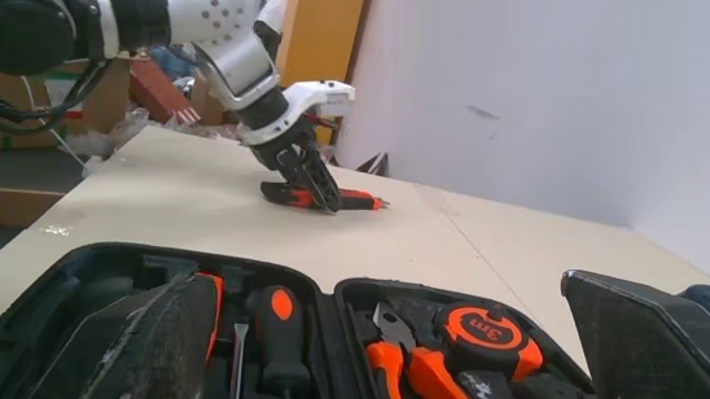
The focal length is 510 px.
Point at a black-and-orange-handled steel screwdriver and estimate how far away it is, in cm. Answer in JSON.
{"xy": [485, 342], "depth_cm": 29.3}
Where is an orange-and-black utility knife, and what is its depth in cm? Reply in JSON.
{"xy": [277, 193], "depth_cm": 49.6}
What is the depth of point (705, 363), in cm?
6.2
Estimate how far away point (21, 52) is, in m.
0.329
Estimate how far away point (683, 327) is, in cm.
6.8
